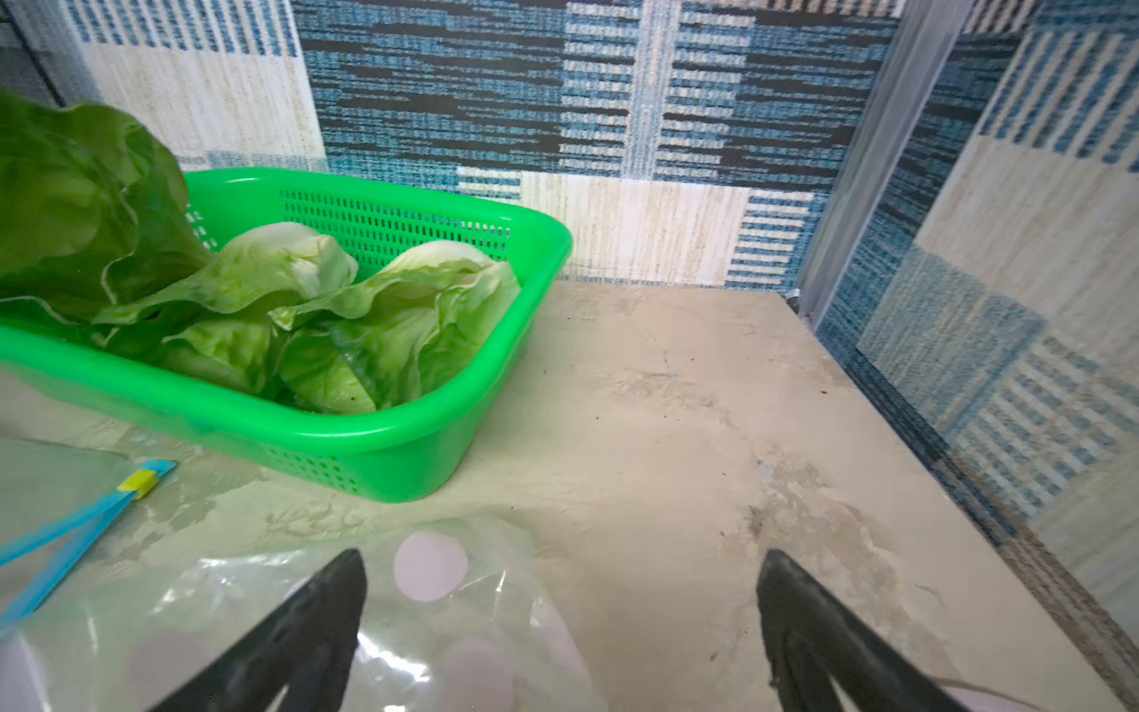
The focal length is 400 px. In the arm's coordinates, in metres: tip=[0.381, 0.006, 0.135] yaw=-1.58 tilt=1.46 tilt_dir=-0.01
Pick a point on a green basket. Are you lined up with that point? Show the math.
Green basket: at (382, 431)
Going straight down, the gripper lands: below the picture
Offset right in the picture: about -0.074 m
Offset up in the picture: about 0.067 m
Picture right, in the arm's axes = (cos(yaw), sin(yaw)) = (cos(-1.58), sin(-1.58)) = (-0.009, -1.000)
Picture up, in the arm's axes = (-sin(yaw), cos(yaw)) = (1.000, -0.009)
Move = offset right * picture right + offset up * picture up = -0.074 * (-0.009, -1.000) + 0.067 * (1.000, -0.009) = (0.068, 0.073) m
New position = tip + move = (0.381, 0.006) + (0.068, 0.073) = (0.449, 0.079) m
Length of the move = sqrt(0.068^2 + 0.073^2) = 0.100 m
Lined up (within 0.02 m)? 0.100 >= 0.02, so no
